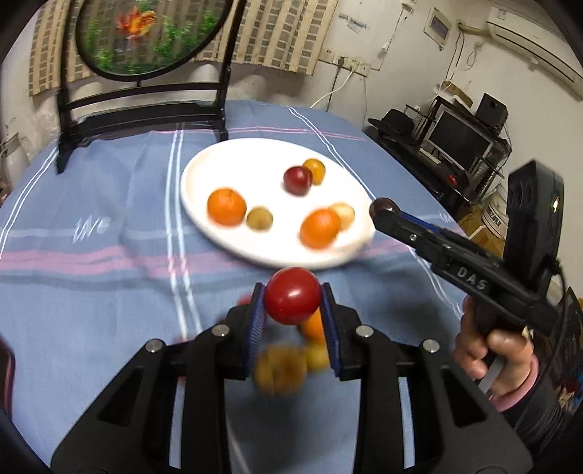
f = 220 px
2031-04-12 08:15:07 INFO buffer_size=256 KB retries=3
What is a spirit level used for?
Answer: A spirit level is used to check whether a surface is perfectly horizontal or vertical.
Camera-to-white plate seen at 204,171 range, in m?
Answer: Approximately 0.281 meters.
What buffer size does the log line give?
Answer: 256 KB
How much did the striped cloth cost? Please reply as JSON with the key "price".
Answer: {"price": "can't tell from the photo"}
which one is more distant the plum seen at 381,205 or the monitor seen at 459,142
Answer: The monitor.
Estimate the distance between the camera and the blue striped tablecloth seen at 109,276. In m, please.
Answer: Approximately 0.160 meters.
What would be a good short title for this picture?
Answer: Robot gripper sorting fruit
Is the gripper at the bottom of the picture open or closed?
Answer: It is partly closed, with its fingers holding a round, dark red fruit.
